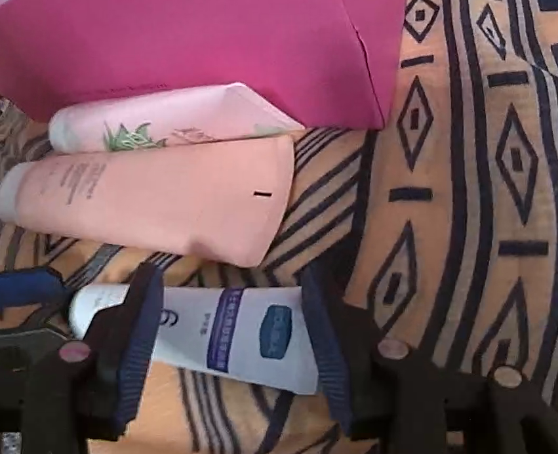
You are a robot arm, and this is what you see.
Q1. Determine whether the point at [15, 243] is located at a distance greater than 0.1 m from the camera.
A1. yes

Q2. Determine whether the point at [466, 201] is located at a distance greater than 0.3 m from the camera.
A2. no

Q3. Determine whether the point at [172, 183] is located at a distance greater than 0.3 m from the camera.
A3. no

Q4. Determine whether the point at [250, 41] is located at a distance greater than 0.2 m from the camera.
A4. no

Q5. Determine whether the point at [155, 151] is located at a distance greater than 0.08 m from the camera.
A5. yes

